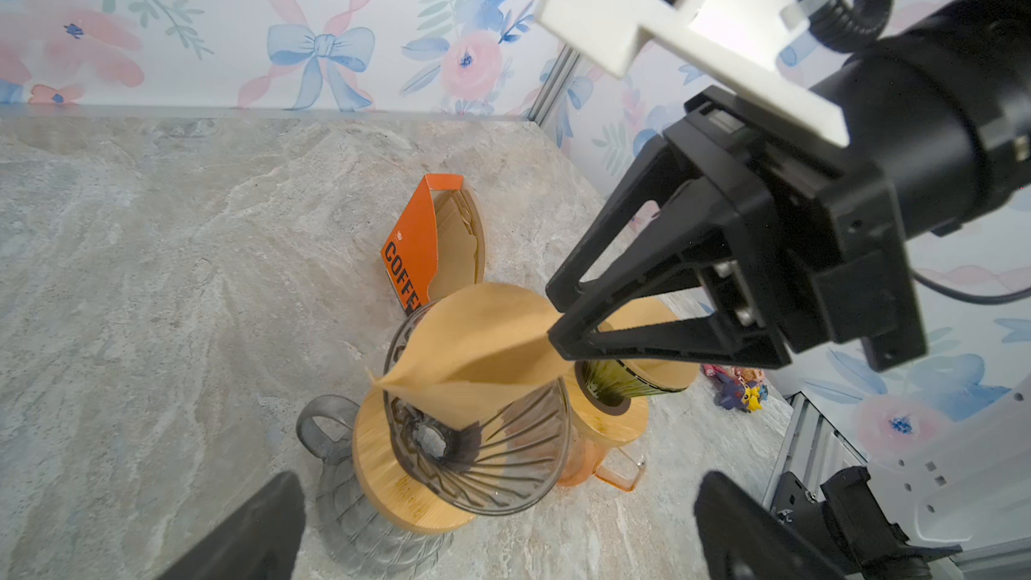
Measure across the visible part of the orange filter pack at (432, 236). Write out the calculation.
Actual size ≈ 11.6 cm
Edges: (383, 259), (479, 216)
Size in the image = √((479 − 383)² + (259 − 216)²) = 105 px
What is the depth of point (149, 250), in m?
0.355
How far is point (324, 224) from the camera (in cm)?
46.2
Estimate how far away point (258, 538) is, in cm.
7.6
